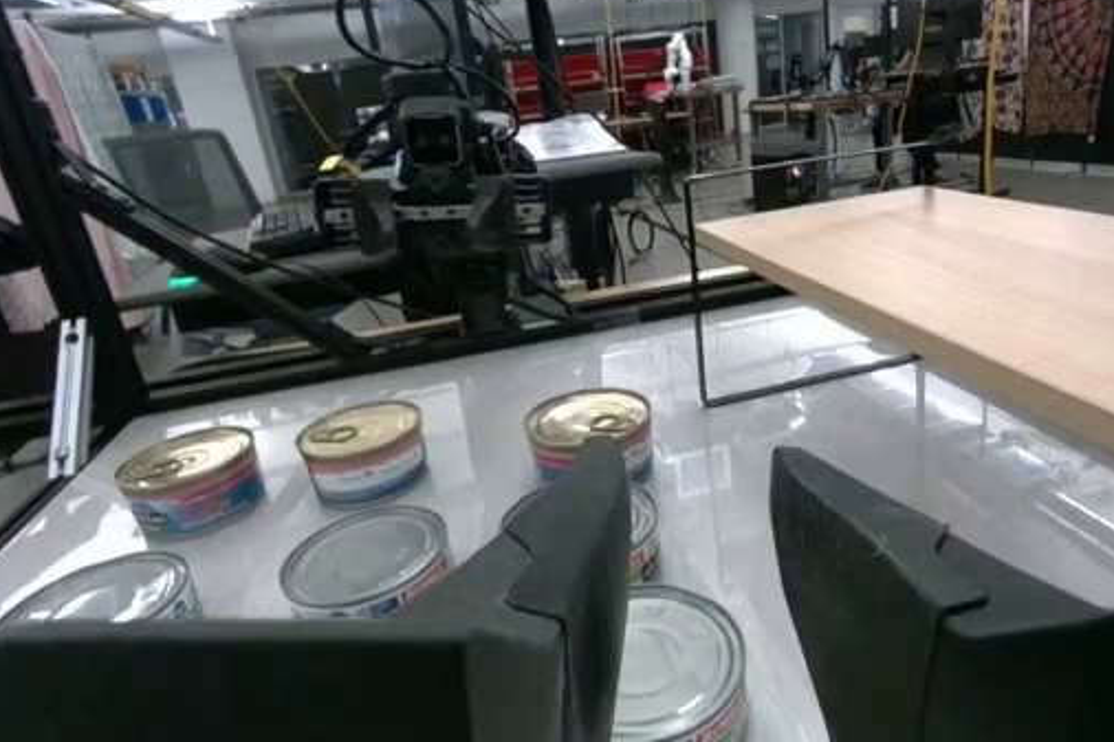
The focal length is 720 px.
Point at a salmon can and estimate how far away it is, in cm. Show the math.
Pixel: (357, 445)
Edge pixels: (307, 463), (422, 443)
Apparent size = √((422 - 307)² + (463 - 443)²) = 117 px
Actual size ≈ 7.6 cm
Distance = focal length · actual size / apparent size = 720 · 7.6 / 117 = 46.8 cm
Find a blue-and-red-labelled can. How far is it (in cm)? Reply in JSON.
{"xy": [192, 478], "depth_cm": 46.8}
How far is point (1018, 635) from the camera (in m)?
0.054
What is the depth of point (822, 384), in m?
0.600
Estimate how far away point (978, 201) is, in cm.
48.2
